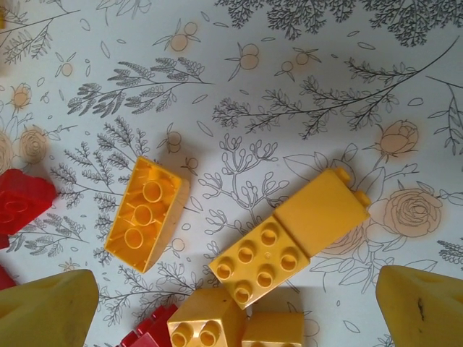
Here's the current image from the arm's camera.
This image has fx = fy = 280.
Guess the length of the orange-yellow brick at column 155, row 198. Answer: 6.2 cm
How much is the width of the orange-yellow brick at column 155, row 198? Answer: 3.5 cm
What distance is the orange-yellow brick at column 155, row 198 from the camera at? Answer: 16.6 cm
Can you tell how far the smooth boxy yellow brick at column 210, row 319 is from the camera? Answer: 14.2 cm
